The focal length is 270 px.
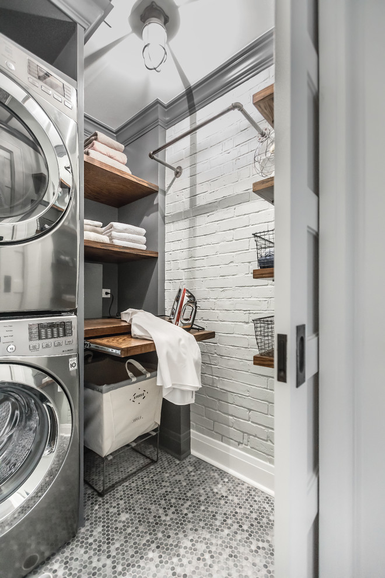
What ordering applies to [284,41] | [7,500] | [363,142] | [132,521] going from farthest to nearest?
1. [132,521]
2. [7,500]
3. [363,142]
4. [284,41]

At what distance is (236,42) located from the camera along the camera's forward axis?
152 centimetres

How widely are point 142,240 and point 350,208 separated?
155cm

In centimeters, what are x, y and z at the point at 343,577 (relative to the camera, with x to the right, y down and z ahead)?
(32, 60, 56)

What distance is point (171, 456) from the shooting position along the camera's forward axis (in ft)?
5.81

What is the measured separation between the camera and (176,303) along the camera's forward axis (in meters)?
1.75

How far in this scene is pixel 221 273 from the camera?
1.73 meters

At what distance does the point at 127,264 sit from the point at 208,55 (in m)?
1.48

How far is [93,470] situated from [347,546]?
4.94ft

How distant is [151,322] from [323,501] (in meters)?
1.13

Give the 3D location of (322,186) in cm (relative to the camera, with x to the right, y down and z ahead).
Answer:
(28, -22, 59)

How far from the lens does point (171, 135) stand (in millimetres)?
2035

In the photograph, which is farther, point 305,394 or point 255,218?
point 255,218

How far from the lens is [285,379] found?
469 millimetres

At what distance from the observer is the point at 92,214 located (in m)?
2.18

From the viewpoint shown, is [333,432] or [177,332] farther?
[177,332]

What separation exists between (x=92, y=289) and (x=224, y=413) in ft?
4.23

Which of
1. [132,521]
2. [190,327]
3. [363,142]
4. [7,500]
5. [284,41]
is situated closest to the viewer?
[284,41]

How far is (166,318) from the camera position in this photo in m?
1.92

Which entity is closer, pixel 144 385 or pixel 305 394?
pixel 305 394

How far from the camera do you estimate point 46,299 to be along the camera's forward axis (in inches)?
41.6

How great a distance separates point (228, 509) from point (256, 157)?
1.81 metres

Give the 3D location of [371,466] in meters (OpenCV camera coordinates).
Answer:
(0.37, 0.37, 0.55)
